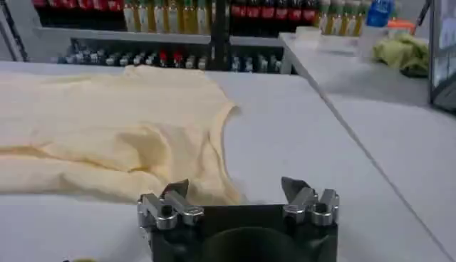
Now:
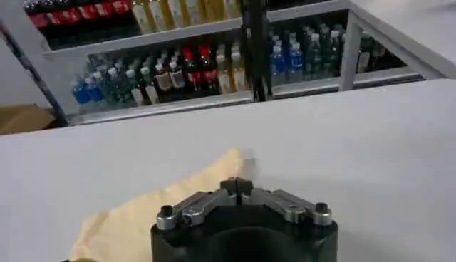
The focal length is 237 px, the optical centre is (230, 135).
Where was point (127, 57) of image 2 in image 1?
[109, 49]
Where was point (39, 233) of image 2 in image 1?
[61, 98]
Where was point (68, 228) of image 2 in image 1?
[78, 98]
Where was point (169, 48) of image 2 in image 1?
[147, 50]
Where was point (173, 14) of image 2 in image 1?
[156, 22]
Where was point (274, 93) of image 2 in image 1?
hidden
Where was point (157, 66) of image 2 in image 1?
[134, 60]
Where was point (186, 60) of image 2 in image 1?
[160, 60]
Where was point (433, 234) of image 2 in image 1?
[249, 113]
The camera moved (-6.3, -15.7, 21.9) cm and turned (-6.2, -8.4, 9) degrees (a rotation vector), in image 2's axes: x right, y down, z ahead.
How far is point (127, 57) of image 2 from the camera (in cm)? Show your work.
In image 1: (109, 49)
Lens distortion: small
Without the rotation = (109, 49) rotated by (6.2, 8.4, -9) degrees = (133, 43)
Parallax in y = 43 - 57 = -14 px
Pixels from centre = 43 - 135 = -92 px
Depth = (focal length · move down - pixels from centre · move ahead) / parallax = (237 · (-15.7) - (-92) · 21.9) / (-14) = (-3720.9 - (-2014.8)) / (-14) = -1706.1 / (-14) = 121.9 cm
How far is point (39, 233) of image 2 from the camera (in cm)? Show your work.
In image 1: (61, 98)
Lens distortion: small
Without the rotation = (61, 98) rotated by (6.2, 8.4, -9) degrees = (101, 98)
Parallax in y = 98 - 233 = -135 px
Pixels from centre = 98 - 135 = -37 px
Depth = (focal length · move down - pixels from centre · move ahead) / parallax = (237 · (-15.7) - (-37) · 21.9) / (-135) = (-3720.9 - (-810.3)) / (-135) = -2910.6 / (-135) = 21.6 cm
